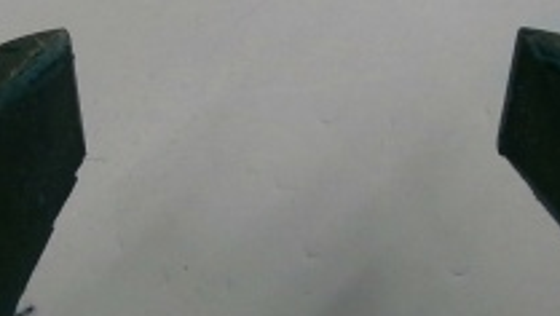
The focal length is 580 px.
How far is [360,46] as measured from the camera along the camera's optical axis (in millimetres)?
184

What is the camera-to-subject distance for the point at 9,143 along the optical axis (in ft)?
0.251

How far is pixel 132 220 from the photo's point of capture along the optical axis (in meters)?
0.168

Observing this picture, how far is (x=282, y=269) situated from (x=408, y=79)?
0.224ft

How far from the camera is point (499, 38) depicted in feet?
0.580

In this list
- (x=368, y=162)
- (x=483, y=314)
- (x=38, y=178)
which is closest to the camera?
(x=38, y=178)

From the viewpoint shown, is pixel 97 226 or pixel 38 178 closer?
pixel 38 178

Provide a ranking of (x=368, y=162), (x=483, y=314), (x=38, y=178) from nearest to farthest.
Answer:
(x=38, y=178)
(x=483, y=314)
(x=368, y=162)

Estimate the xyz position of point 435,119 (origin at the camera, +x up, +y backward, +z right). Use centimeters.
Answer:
(1.1, -16.8, 4.4)

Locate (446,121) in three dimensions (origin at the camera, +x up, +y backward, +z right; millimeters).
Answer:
(11, -167, 47)

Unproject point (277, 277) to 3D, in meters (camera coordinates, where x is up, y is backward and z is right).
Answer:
(-0.030, -0.154, -0.001)

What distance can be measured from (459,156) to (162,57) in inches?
3.98

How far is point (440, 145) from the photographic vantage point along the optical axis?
0.163 m

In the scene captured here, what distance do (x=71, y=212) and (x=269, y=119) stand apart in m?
0.065

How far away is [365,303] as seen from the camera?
147 mm

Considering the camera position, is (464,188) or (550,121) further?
(464,188)

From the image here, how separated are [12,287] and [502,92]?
13.9cm

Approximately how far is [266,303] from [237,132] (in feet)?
0.171

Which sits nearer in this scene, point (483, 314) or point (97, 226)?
point (483, 314)

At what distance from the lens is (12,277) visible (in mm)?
79

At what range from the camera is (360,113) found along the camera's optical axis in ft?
0.566

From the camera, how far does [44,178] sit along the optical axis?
3.42 inches
